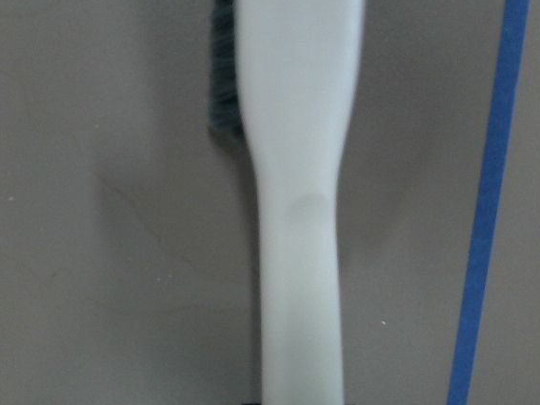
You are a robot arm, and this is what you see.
> Distance from camera: which is greater, the surface at (43,78) or the surface at (298,111)? Reply in plain English.
It's the surface at (43,78).
> Is the surface at (484,262) more distant from the camera than 0.11 metres? True or false?
True
> depth of the surface at (412,162)
(in metres) Roughly is fine. Reply in plain English.
Estimated at 0.19 metres.
> How far back from the lens is the surface at (170,271) in metres? Roughly is fine. Reply in plain English.
0.20 metres from the camera.
> Range to the surface at (507,106) in metres? Roughly is fine. Reply in plain English.
It's roughly 0.19 metres from the lens.
